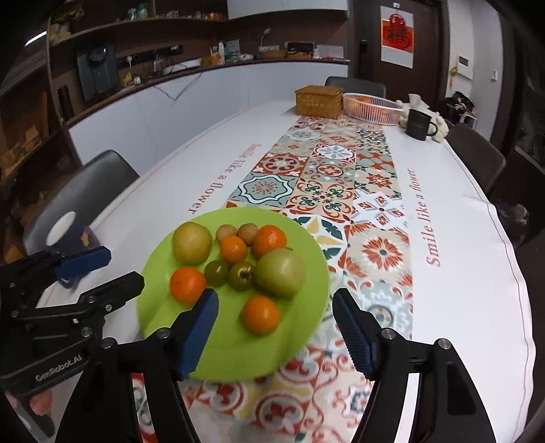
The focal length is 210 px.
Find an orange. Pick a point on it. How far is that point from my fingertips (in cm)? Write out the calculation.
Where the fingertips would meet: pixel (277, 292), depth ≈ 12.9 cm
Orange: pixel (260, 314), depth ≈ 17.0 cm
Forward = object depth − fingertip depth = 17.0 − 12.9 = 4.1 cm
Right of the fingertips ≈ -1.4 cm
Down from the fingertips ≈ 3.1 cm
Distance = √(forward² + right² + down²) = √(4.1² + (-1.4)² + 3.1²) = 5.3 cm
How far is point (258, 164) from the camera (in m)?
0.41
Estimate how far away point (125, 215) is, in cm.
33.4
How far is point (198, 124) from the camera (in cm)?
115.7
